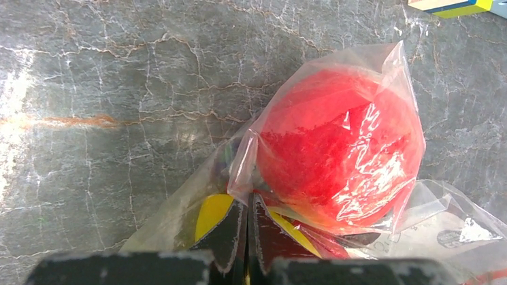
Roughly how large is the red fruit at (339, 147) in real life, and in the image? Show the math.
Actual span ≈ 7.4 cm
Endpoints: (311, 224), (367, 75)
Span in the image = √((367 − 311)² + (224 − 75)²) = 159 px
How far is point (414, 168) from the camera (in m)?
0.146
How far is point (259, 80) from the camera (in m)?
0.171
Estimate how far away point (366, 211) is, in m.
0.141
